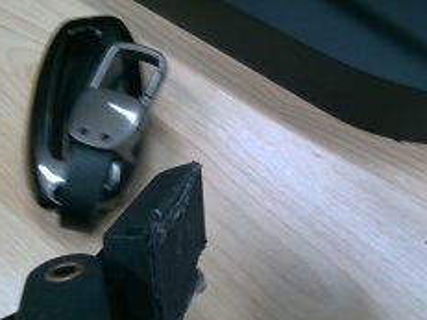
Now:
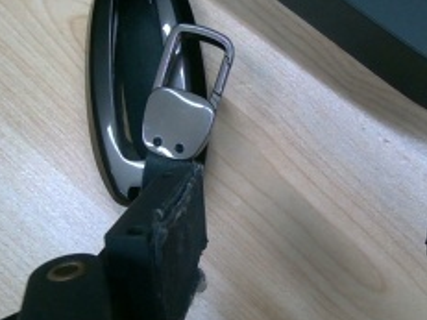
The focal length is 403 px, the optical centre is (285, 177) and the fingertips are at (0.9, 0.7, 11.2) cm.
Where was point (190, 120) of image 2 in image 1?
[119, 113]
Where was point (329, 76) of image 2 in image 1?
[262, 103]
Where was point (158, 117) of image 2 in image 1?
[86, 110]
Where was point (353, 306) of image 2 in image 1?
[292, 317]
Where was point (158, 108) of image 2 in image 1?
[87, 102]
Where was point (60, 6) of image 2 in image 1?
[21, 57]
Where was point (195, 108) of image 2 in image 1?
[124, 103]
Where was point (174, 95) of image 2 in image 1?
[105, 93]
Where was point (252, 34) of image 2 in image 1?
[191, 72]
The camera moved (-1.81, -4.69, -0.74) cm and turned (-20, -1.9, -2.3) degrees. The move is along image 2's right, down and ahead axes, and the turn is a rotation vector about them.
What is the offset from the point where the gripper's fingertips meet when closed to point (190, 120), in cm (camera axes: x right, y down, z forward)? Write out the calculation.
Match in image 1: (119, 113)
Lens distortion: small
Without the rotation = (119, 113) rotated by (20, 1.9, 2.3) degrees = (120, -52)
Shift in y = -52 − 120 = -172 px
Pixels from centre = -52 − 177 = -229 px
Depth = (focal length × move down − pixels from centre × move ahead) ÷ shift = (403 × (-4.69) − (-229) × (-0.74)) ÷ (-172) = (-1890.07 − 169.46) ÷ (-172) = -2059.53 ÷ (-172) = 12.0 cm
Right of the camera = (x − centre x) × depth ÷ focal length = (190 − 285) × 12.0 ÷ 403 = -2.8 cm
Down from the camera = (y − centre y) × depth ÷ focal length = (120 − 177) × 12.0 ÷ 403 = -1.7 cm
Offset = (right, down, depth) − fingertips = (-2.8, -1.7, 12.0) − (0.9, 0.7, 11.2) = (-3.7, -2.4, 0.8) cm
Between the fingers? no
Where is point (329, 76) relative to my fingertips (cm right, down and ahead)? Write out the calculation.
Match in image 1: (262, 103)
Lens distortion: small
Without the rotation = (262, 103) rotated by (20, 1.9, 2.3) degrees = (280, -60)
Shift in y = -60 − 76 = -136 px
Pixels from centre = -60 − 177 = -237 px
Depth = (focal length × move down − pixels from centre × move ahead) ÷ shift = (403 × (-4.69) − (-237) × (-0.74)) ÷ (-136) = (-1890.07 − 175.38) ÷ (-136) = -2065.45 ÷ (-136) = 15.2 cm
Right of the camera = (x − centre x) × depth ÷ focal length = (329 − 285) × 15.2 ÷ 403 = 1.7 cm
Down from the camera = (y − centre y) × depth ÷ focal length = (76 − 177) × 15.2 ÷ 403 = -3.8 cm
Offset = (right, down, depth) − fingertips = (1.7, -3.8, 15.2) − (0.9, 0.7, 11.2) = (0.8, -4.5, 4.0) cm
Between the fingers? no
